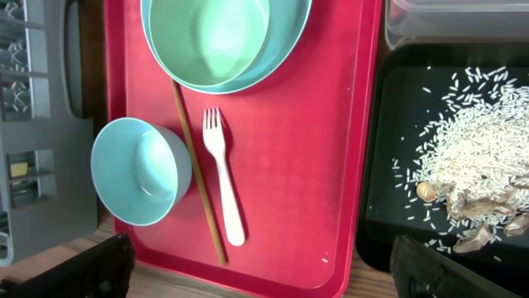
Would you say the black tray at (401, 100) is left or right of the gripper? Return JSON.
=> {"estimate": "right"}
side-to-side offset of the pale mint bowl at (140, 165) from fingertips
Use cm. Return JSON. Count right as positive.
=> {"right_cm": -15.5}
If the end effector travels 46 cm straight along where it's pointed, does it stop short of the red tray at (296, 118)? Return JSON.
=> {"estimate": false}
gripper cam: up or down to line up with the black tray at (401, 100)? Return JSON.
=> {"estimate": "up"}
